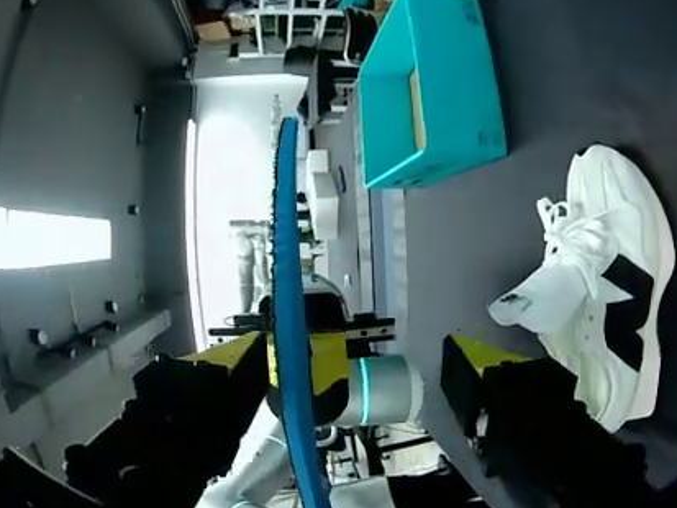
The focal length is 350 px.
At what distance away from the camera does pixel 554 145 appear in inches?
13.84

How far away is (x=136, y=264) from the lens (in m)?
4.276

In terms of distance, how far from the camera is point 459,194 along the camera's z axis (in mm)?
622

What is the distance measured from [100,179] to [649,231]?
4451 mm

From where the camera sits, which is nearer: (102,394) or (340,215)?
(340,215)

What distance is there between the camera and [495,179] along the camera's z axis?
494 millimetres

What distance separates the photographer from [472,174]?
0.561 meters

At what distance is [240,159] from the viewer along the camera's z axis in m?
4.480

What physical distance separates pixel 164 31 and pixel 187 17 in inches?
18.37

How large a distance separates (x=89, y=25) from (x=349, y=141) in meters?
3.387

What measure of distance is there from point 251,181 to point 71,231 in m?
2.988

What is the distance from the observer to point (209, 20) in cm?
359.0

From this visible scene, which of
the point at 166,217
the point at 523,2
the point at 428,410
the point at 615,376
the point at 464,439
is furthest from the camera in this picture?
the point at 166,217

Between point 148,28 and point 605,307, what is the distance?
15.823 feet

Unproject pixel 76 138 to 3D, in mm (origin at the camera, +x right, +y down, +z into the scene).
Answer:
(-2791, -1090, 2698)

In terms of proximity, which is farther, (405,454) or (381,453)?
(405,454)

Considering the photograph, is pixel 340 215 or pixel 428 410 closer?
pixel 428 410

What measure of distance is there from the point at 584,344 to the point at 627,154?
0.641ft

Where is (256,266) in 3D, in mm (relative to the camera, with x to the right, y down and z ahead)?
(-430, 70, 1779)

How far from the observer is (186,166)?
441.4cm

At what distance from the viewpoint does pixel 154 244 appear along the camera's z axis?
4.450m

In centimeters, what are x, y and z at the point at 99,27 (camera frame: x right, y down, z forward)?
(-278.3, -240.7, 253.7)

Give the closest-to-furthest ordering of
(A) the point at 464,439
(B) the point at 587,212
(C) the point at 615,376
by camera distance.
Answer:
1. (C) the point at 615,376
2. (B) the point at 587,212
3. (A) the point at 464,439
